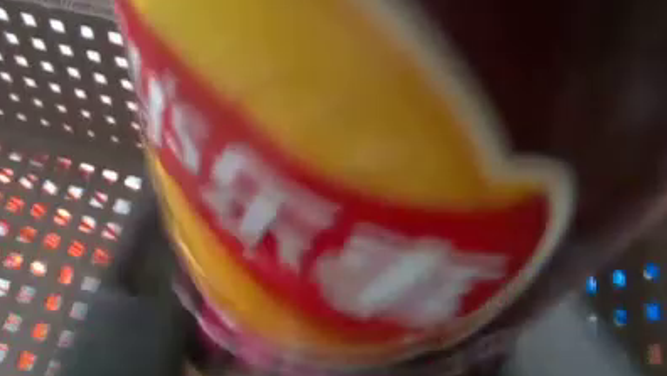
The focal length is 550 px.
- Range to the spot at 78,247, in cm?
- 21.3 centimetres
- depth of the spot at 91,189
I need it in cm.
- 22.2 centimetres
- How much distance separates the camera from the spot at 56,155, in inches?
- 8.8 inches
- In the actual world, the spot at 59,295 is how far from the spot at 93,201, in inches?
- 1.6 inches
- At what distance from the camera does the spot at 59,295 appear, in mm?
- 204 millimetres
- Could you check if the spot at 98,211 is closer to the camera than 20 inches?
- yes
